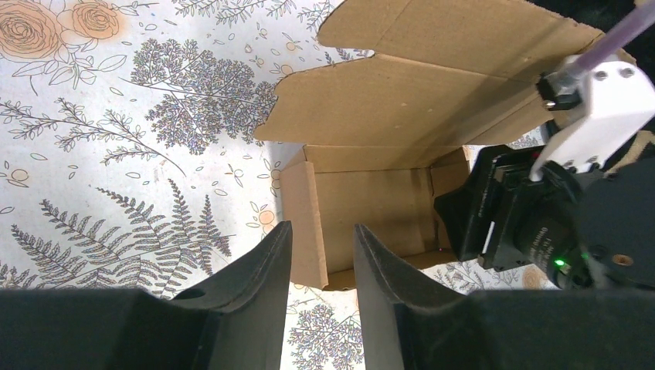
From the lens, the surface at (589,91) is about 18 centimeters away.
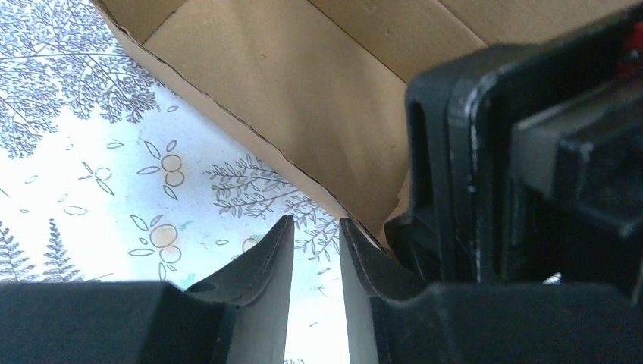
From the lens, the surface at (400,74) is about 20 centimeters away.
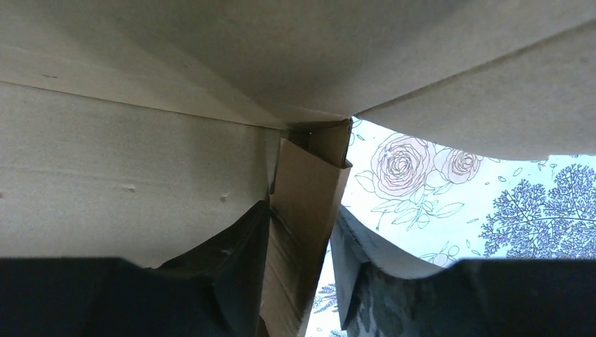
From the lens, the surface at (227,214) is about 15 centimeters away.
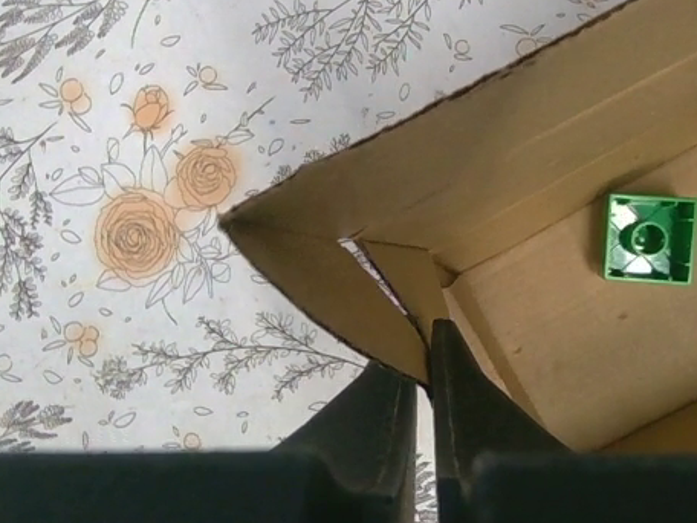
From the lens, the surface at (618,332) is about 25 centimeters away.
